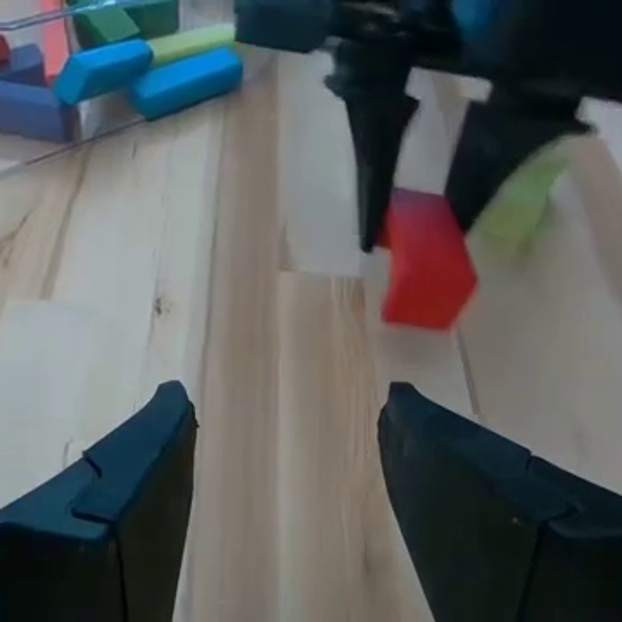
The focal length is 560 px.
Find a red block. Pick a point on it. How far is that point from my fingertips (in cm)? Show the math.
Where the fingertips would meet: pixel (285, 414), depth ~ 11.0 cm
Red block: pixel (432, 277), depth ~ 22.2 cm
Forward = object depth - fingertip depth = 22.2 - 11.0 = 11.2 cm
Right of the fingertips ~ 6.9 cm
Down from the fingertips ~ -3.5 cm
Straight-line distance = sqrt(forward**2 + right**2 + down**2) = sqrt(11.2**2 + 6.9**2 + (-3.5)**2) = 13.6 cm
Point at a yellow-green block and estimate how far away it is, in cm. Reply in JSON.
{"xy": [177, 45], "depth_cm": 36.7}
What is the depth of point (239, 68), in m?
0.368
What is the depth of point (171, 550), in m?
0.084
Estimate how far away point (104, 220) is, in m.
0.303
